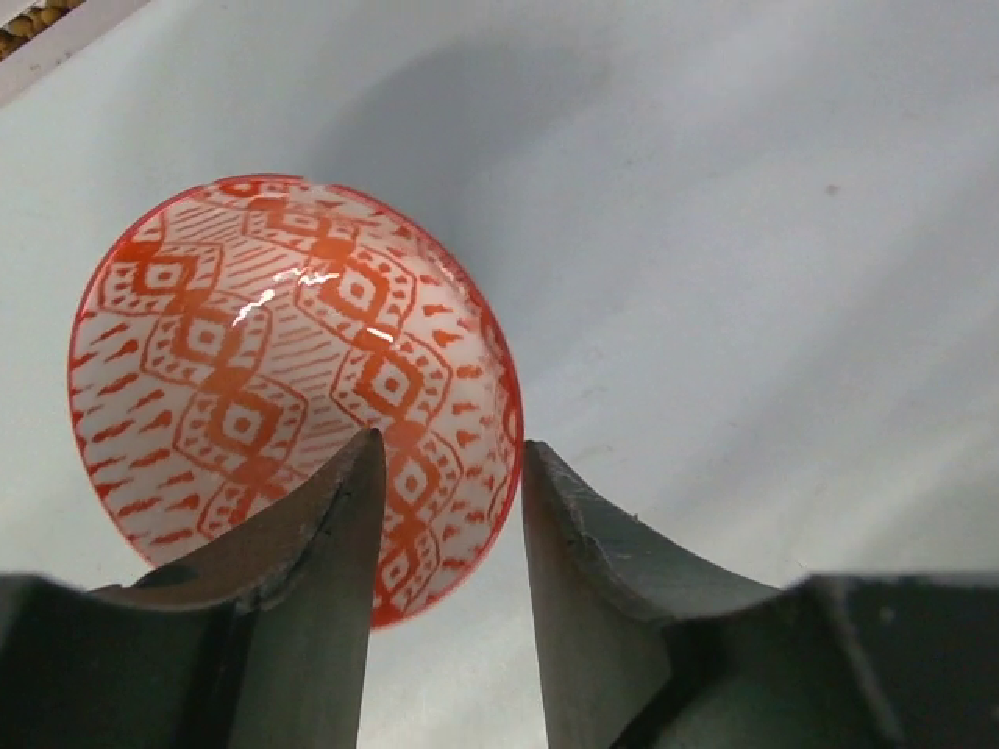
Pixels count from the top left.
Relative to the gripper, how far over to the left or right is the red-and-white diamond-patterned ceramic bowl at pixel (258, 359)? Tell me briefly.
About 0.044 meters to the left.

How far forward must the end effector still travel before its fingertips come level with the red-and-white diamond-patterned ceramic bowl at pixel (258, 359)? Answer in a sentence.
The red-and-white diamond-patterned ceramic bowl at pixel (258, 359) is 0.022 meters ahead.

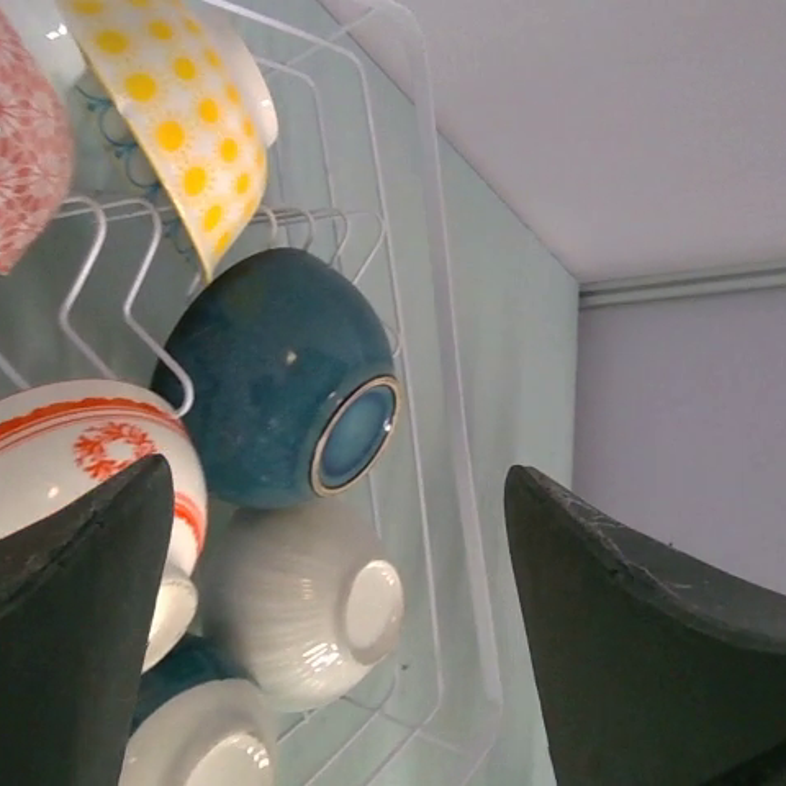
Relative to the gripper, how far over to the left or right is the yellow bowl at pixel (180, 99)? Tell me briefly.
About 0.050 meters to the left.

How far forward must the end effector still travel before its fingertips come level with the white bowl at pixel (303, 598)? Answer in a sentence.
The white bowl at pixel (303, 598) is 0.056 meters ahead.

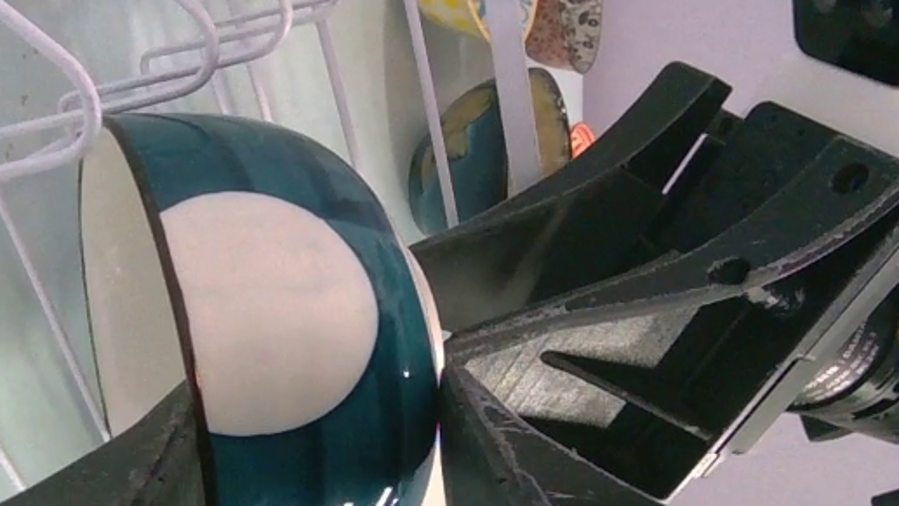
Relative to the gripper, how far over to the left or right is the teal bowl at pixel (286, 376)? Tell me briefly.
About 0.009 meters to the left.

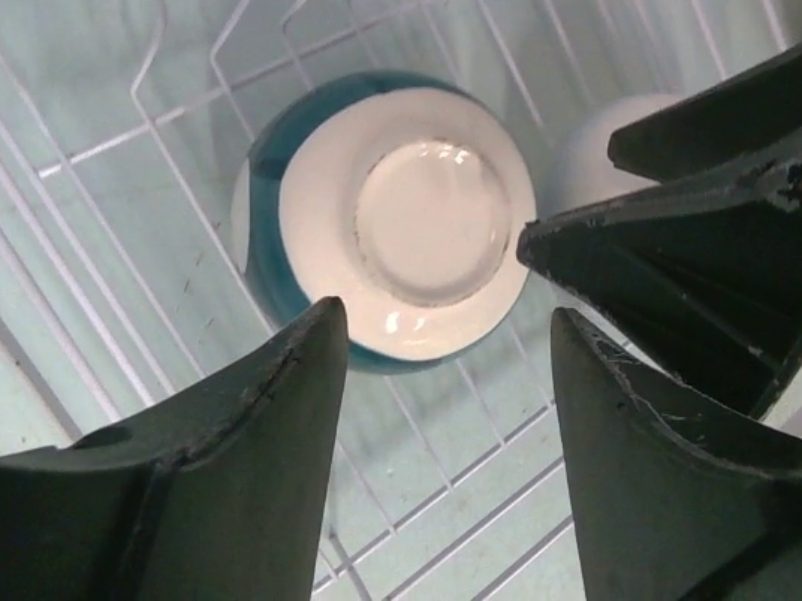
Relative to the gripper, how far over to the left or right is the teal bowl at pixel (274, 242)? Tell me briefly.
About 0.053 meters to the left.

